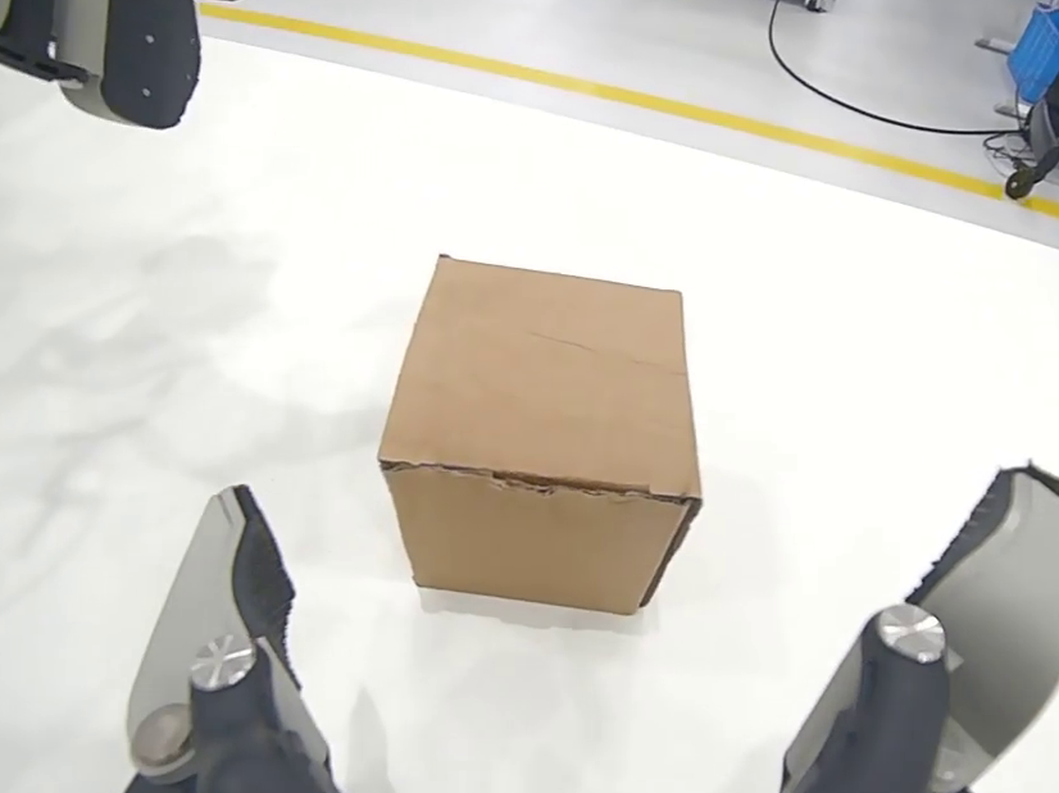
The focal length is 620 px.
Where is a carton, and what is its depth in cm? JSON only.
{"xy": [542, 438], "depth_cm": 16.4}
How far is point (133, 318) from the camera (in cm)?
27.8
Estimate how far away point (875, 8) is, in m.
2.52
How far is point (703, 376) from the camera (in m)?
0.29
